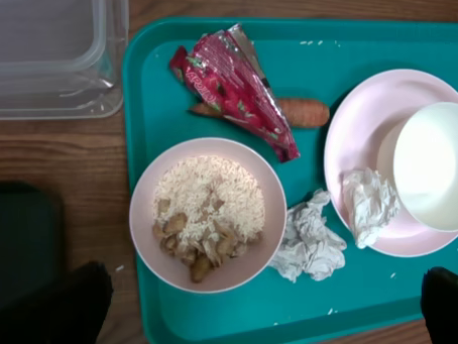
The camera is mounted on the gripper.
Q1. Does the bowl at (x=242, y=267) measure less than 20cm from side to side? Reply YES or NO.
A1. YES

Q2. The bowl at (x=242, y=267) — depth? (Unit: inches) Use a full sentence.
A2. Along the camera's viewing axis, the bowl at (x=242, y=267) is 10.7in out.

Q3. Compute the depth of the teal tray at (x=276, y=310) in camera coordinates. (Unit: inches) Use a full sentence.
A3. In this image, the depth of the teal tray at (x=276, y=310) is roughly 12.2in.

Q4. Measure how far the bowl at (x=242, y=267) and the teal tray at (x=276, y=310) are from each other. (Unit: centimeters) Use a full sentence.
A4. In the real scene, the bowl at (x=242, y=267) and the teal tray at (x=276, y=310) are separated by 7.2cm, point to point.

